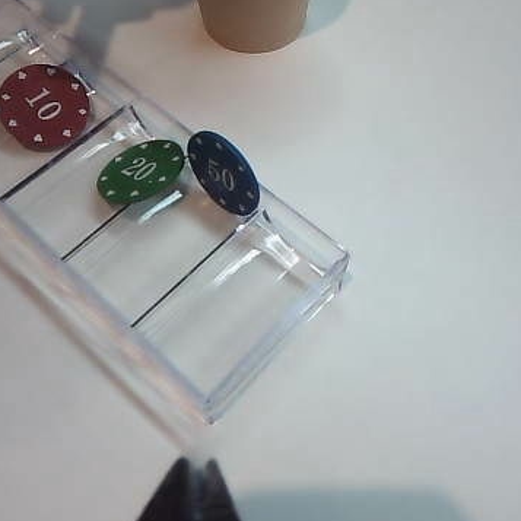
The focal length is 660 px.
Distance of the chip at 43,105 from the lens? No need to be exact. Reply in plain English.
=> The depth of the chip at 43,105 is 29 cm.
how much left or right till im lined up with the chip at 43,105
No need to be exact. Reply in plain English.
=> To line the gripper up with the chip at 43,105, it needs to move 9 cm left.
